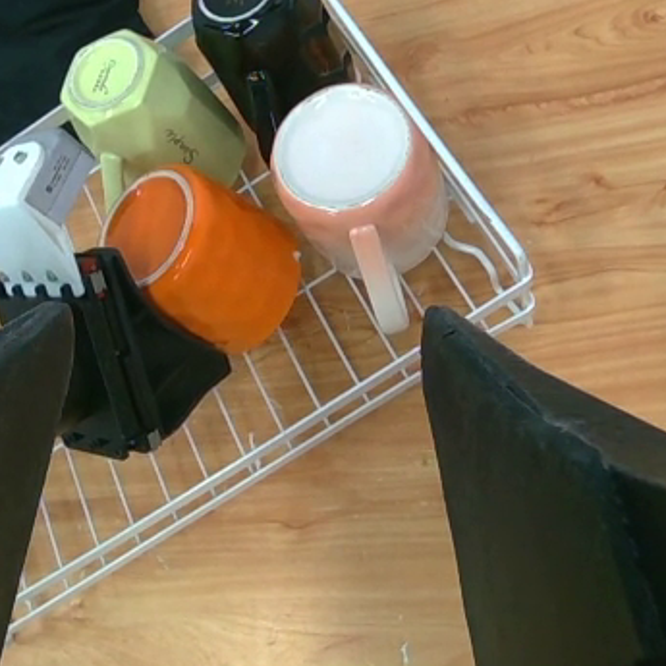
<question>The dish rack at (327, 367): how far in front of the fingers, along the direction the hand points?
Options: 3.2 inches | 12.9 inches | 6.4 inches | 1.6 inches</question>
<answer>6.4 inches</answer>
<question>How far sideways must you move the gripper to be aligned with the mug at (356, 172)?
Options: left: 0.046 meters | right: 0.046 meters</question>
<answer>right: 0.046 meters</answer>
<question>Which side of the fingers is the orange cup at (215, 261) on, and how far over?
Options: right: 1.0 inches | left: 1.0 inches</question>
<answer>left: 1.0 inches</answer>
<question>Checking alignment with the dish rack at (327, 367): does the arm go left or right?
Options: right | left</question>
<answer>right</answer>
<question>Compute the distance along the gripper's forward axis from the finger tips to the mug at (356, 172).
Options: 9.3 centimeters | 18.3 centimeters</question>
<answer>18.3 centimeters</answer>
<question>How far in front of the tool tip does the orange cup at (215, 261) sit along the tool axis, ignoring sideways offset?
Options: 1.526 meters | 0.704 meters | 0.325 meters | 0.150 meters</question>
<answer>0.150 meters</answer>
